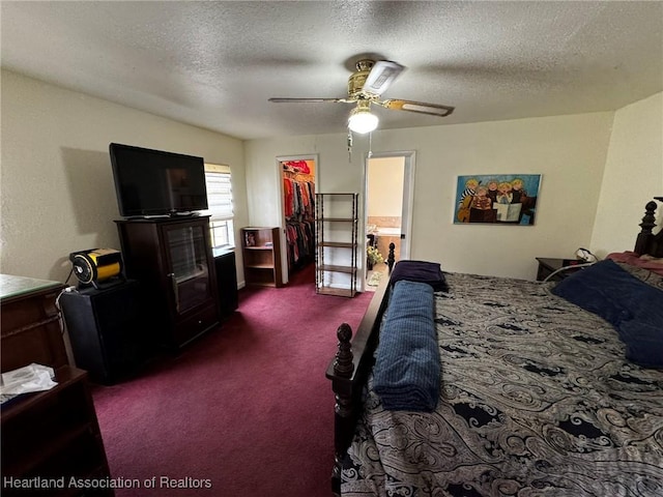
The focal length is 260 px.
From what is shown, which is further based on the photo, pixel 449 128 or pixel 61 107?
pixel 449 128

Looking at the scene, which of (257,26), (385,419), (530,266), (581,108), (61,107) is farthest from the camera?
(530,266)

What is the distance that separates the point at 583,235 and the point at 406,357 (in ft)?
10.5

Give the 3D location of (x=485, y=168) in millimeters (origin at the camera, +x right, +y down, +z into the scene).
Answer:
(1858, -970, 3148)

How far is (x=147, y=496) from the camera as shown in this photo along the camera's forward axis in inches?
52.7

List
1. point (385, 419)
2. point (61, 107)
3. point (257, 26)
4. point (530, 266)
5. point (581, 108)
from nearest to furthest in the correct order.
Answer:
point (385, 419) → point (257, 26) → point (61, 107) → point (581, 108) → point (530, 266)

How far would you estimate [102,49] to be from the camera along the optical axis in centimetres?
148

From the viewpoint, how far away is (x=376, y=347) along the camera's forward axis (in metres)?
1.59

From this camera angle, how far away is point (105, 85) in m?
1.97

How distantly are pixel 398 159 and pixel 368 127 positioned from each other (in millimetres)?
3891

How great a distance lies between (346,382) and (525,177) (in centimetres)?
322

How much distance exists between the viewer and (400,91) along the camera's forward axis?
2.20 m

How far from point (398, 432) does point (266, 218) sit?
3721 mm

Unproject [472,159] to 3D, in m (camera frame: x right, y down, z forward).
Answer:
(1.72, -1.08, 3.18)

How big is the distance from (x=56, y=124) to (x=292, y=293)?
9.92ft

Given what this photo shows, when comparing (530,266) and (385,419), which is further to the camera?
(530,266)

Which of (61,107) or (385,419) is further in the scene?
(61,107)

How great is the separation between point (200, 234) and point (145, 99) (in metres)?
1.27

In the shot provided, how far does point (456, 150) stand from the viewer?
3225 millimetres

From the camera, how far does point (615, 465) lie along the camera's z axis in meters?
0.87

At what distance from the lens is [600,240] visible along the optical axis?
2.83 metres

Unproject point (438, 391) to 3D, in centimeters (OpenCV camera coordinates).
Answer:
(45, 60, 108)

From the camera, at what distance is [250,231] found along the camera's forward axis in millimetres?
4199
